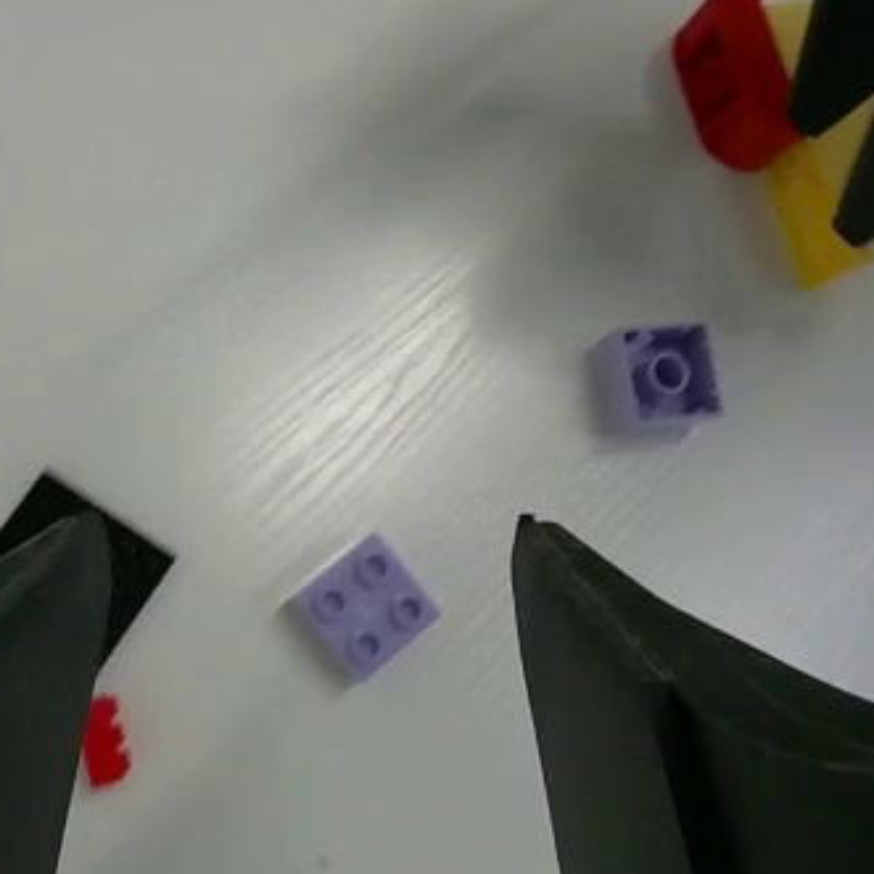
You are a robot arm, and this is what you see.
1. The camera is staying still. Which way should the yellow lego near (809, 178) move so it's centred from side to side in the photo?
Left
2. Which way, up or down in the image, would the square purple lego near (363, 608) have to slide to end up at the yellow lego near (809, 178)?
Up
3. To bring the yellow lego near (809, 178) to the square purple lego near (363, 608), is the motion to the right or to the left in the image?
Left
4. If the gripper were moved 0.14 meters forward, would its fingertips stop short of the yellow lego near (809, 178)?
Yes
